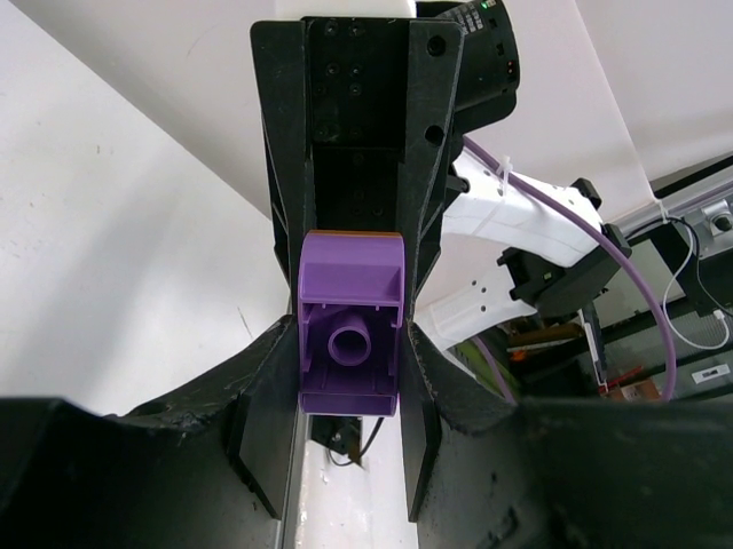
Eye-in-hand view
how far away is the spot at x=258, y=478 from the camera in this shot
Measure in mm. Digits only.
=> 89
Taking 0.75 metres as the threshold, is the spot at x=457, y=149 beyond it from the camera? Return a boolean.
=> False
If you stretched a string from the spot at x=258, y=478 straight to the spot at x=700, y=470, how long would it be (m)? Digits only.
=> 0.078
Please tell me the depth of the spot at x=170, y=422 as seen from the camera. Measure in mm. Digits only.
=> 61
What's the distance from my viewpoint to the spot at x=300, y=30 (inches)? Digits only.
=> 6.7
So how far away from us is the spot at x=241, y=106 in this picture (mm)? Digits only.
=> 679
